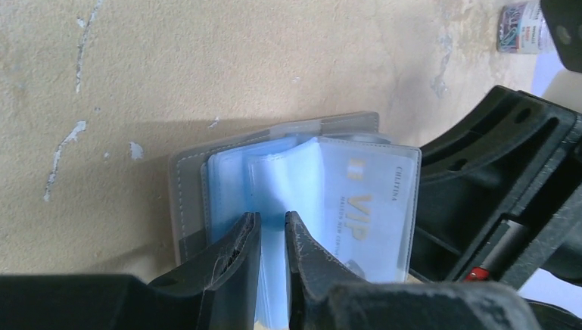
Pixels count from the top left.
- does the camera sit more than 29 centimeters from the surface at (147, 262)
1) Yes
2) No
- 2) No
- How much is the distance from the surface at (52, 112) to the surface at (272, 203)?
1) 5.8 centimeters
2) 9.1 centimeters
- 2) 9.1 centimeters
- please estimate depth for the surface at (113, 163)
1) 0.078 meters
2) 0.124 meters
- 2) 0.124 meters
